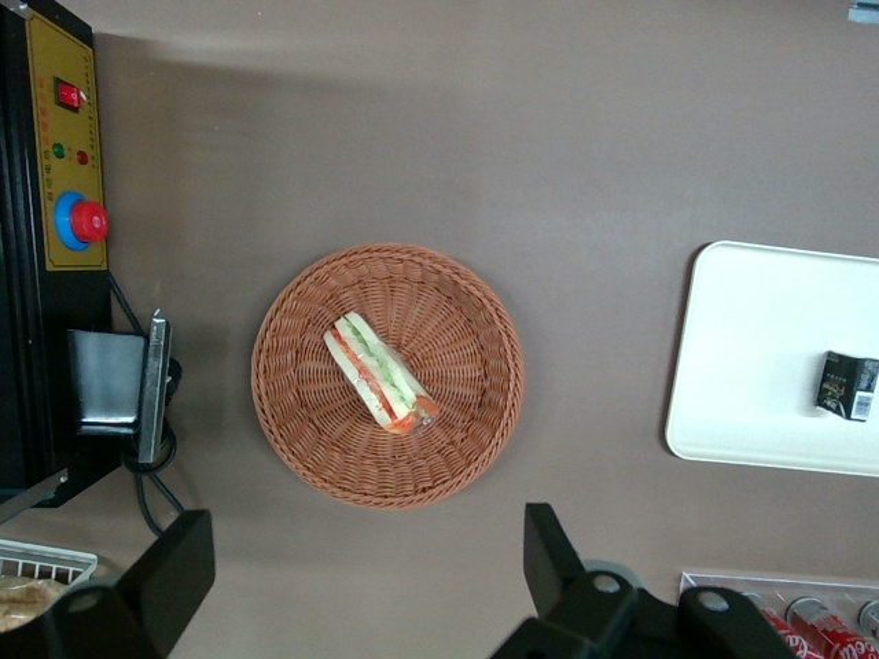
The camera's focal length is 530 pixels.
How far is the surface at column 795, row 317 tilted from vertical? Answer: around 90°
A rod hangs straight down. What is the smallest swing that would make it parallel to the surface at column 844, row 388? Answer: around 2°
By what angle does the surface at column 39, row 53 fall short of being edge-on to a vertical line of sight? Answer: around 6°
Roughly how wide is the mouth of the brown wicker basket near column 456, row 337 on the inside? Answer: around 11 inches
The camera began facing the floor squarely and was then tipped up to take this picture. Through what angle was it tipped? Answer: around 7°
